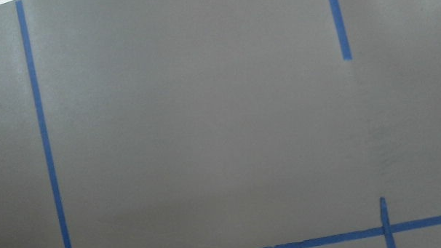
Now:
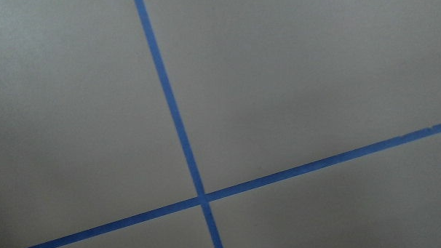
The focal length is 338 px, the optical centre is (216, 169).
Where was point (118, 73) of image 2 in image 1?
[19, 170]
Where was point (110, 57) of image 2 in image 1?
[15, 156]
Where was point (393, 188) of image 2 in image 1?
out of view
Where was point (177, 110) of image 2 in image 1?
[61, 206]
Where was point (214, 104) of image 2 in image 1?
[91, 204]
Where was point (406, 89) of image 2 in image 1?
[253, 209]
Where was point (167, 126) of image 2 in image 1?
[52, 218]
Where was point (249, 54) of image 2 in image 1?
[123, 165]
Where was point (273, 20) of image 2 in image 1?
[145, 138]
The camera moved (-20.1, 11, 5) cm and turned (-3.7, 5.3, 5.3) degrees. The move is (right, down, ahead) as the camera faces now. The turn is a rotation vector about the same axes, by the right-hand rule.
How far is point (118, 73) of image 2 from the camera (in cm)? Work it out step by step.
In image 1: (19, 170)
Lens distortion: small
With the camera's turn undone = (19, 170) rotated by (3.7, -5.3, -5.3) degrees = (-25, 168)
Disparity in x = -25 - 118 = -143 px
Pixels from centre = -25 - 216 = -241 px
Depth = (focal length × move right - pixels from centre × move ahead) / disparity = (338 × (-20.1) - (-241) × 5) / (-143) = (-6793.8 - (-1205)) / (-143) = -5588.8 / (-143) = 39.1 cm
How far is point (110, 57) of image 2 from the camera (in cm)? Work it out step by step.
In image 1: (15, 156)
Lens distortion: small
With the camera's turn undone = (15, 156) rotated by (3.7, -5.3, -5.3) degrees = (-32, 154)
Disparity in x = -32 - 110 = -142 px
Pixels from centre = -32 - 216 = -248 px
Depth = (focal length × move right - pixels from centre × move ahead) / disparity = (338 × (-20.1) - (-248) × 5) / (-142) = (-6793.8 - (-1240)) / (-142) = -5553.8 / (-142) = 39.1 cm
